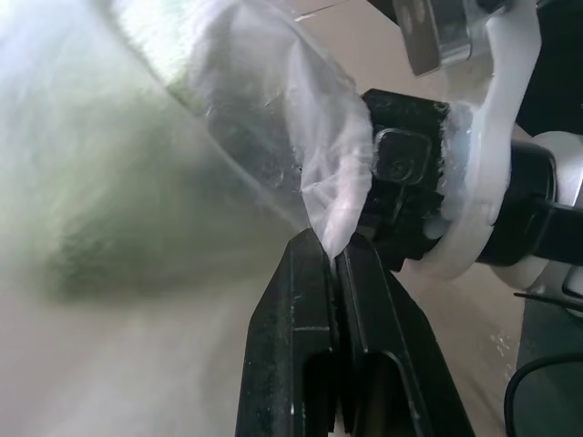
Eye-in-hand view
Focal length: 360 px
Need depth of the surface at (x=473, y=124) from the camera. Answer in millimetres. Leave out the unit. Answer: 97
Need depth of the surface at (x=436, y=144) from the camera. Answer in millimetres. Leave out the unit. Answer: 98
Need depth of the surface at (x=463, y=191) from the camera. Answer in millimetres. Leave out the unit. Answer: 98
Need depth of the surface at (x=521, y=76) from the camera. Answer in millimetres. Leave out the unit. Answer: 94
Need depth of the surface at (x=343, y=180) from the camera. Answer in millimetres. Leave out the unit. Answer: 81
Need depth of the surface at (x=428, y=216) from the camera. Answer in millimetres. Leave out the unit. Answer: 102
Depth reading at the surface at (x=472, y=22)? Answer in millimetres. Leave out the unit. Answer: 92
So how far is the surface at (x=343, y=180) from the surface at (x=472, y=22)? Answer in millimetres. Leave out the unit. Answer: 55
